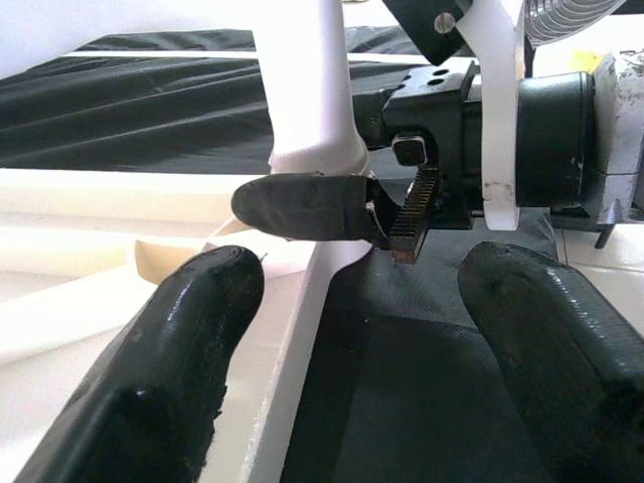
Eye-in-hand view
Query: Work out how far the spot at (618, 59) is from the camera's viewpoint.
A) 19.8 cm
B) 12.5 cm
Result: B
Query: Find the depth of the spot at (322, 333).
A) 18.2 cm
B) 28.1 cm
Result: A
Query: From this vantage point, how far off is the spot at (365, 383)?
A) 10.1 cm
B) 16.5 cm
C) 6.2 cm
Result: B
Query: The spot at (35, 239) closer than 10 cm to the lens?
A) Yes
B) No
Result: B
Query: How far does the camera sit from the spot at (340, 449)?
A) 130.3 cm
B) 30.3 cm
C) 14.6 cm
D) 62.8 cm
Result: C
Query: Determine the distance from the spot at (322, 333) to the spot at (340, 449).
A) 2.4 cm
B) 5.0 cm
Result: B
